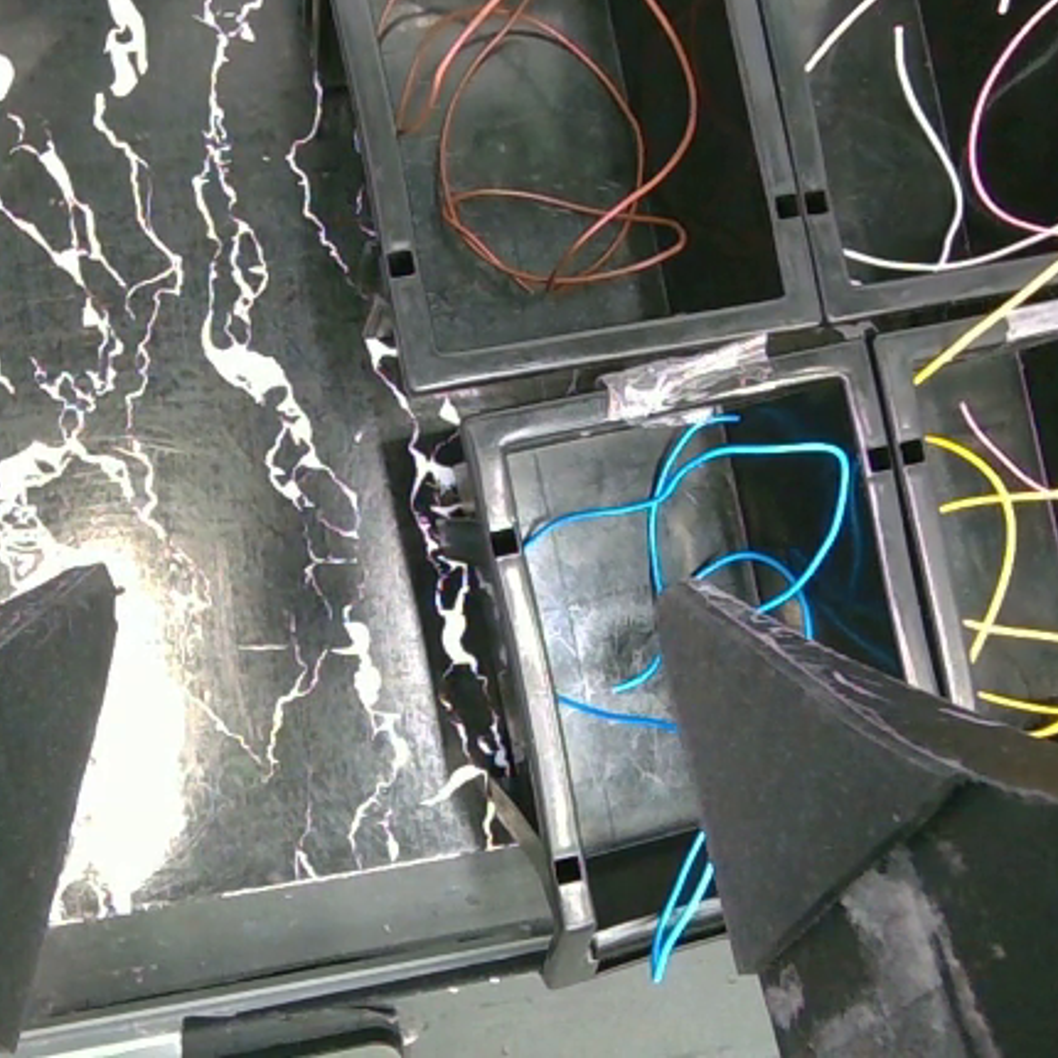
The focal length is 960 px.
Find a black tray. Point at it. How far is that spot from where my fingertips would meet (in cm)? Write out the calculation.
Where the fingertips would meet: pixel (392, 601), depth ≈ 14.9 cm
Black tray: pixel (468, 326), depth ≈ 33.1 cm
Forward = object depth - fingertip depth = 33.1 - 14.9 = 18.2 cm
Right of the fingertips ≈ 2.4 cm
Down from the fingertips ≈ -7.1 cm
Total distance = √(forward² + right² + down²) = √(18.2² + 2.4² + (-7.1)²) = 19.7 cm
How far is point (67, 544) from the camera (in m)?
0.32
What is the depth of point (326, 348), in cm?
33.1
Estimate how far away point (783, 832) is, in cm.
10.6
